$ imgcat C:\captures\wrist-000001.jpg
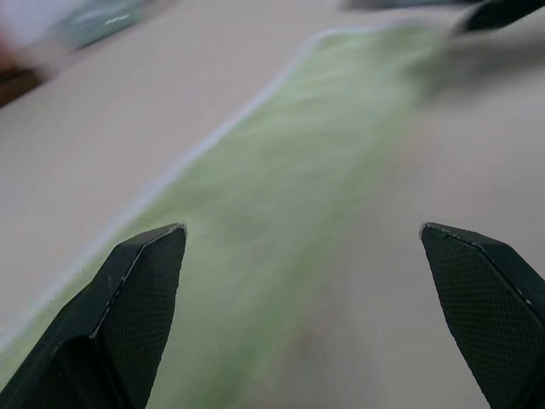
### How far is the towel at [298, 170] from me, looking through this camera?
206 millimetres

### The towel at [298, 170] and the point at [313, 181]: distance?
14 millimetres

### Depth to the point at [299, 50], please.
320 millimetres

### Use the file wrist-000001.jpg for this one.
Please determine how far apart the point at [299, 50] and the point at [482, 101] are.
171 millimetres

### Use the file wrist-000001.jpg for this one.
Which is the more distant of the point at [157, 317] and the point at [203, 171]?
the point at [203, 171]

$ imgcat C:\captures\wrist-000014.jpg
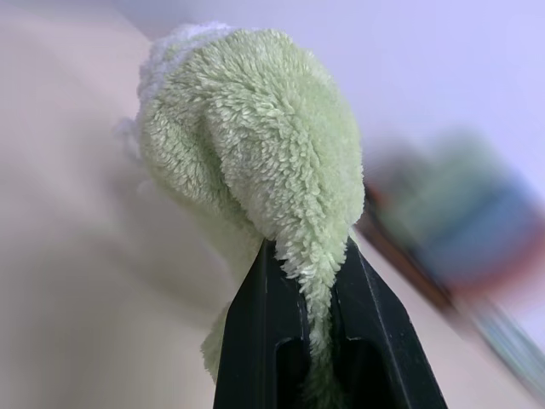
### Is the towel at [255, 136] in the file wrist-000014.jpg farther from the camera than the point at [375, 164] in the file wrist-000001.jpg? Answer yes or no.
no

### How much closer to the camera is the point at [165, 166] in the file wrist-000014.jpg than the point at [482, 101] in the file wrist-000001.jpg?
126 millimetres

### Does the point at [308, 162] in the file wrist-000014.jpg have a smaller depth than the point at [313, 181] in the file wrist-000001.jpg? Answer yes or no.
yes

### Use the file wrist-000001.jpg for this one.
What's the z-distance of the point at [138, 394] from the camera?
66 millimetres

